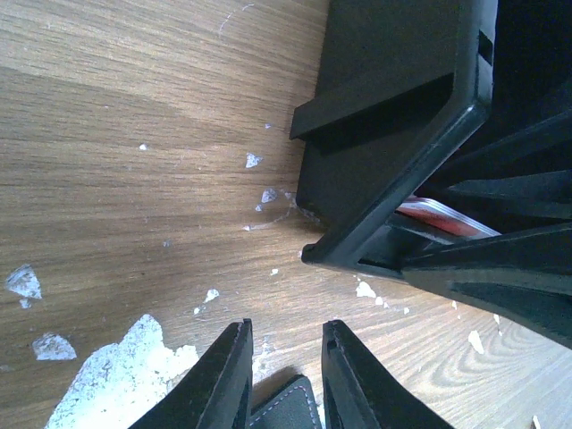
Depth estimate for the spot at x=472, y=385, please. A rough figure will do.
Looks like 22 cm.
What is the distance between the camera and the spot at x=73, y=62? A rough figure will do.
Approximately 10 cm.
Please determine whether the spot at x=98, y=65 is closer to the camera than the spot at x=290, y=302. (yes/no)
yes
